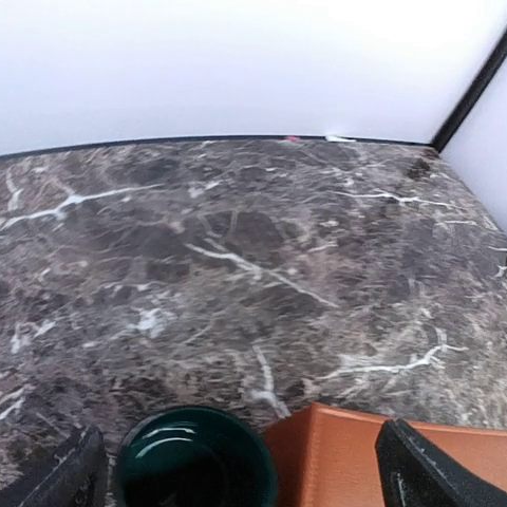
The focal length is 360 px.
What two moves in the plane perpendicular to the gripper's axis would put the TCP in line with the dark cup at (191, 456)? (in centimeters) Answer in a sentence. The in-plane displacement from the gripper axis to the dark cup at (191, 456) amounts to 3.4 cm left and 14.1 cm down.
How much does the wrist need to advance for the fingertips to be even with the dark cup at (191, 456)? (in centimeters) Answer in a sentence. To be level with the dark cup at (191, 456), the gripper must still advance 9.2 cm.
